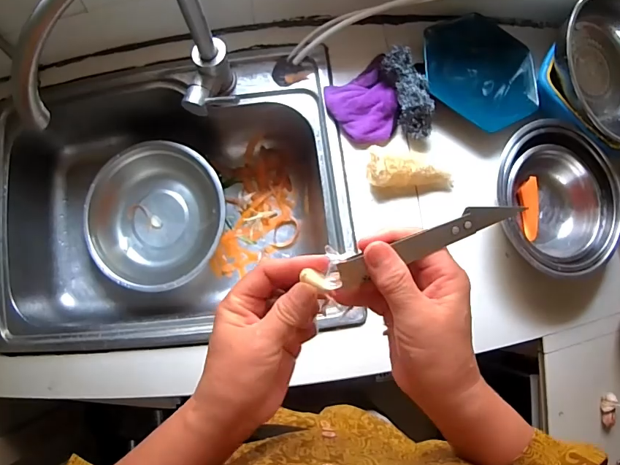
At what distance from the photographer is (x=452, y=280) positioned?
0.961ft

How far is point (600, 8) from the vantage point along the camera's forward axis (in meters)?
0.583

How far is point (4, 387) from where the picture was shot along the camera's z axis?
568 millimetres

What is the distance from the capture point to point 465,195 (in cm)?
64.7

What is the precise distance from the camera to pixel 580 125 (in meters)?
0.602

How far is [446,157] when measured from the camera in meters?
0.648

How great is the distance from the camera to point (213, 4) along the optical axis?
1.951 feet

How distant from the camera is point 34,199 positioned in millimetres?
748

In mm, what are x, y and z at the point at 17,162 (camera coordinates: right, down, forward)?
(-543, -126, 697)

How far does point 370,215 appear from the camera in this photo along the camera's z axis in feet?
2.083

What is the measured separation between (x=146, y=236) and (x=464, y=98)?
582 millimetres

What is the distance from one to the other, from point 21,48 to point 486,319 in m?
0.681

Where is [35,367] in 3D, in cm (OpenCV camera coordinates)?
(-42.7, 21.1, 58.1)

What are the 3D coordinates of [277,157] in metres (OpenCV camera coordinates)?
(-0.060, -0.136, 0.804)
